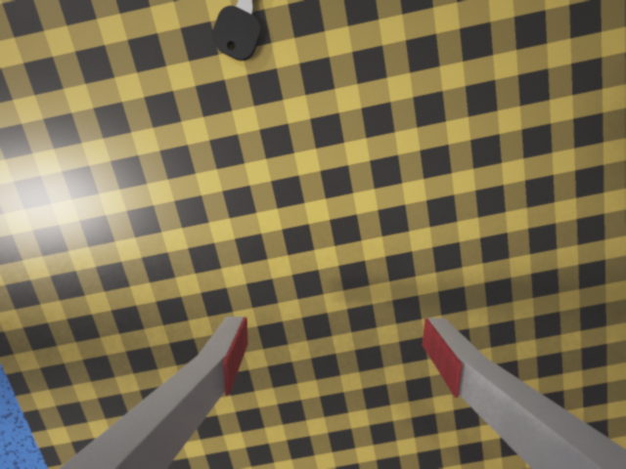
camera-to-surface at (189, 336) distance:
7 inches
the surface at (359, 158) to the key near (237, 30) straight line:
3 inches
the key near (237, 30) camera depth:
6 inches
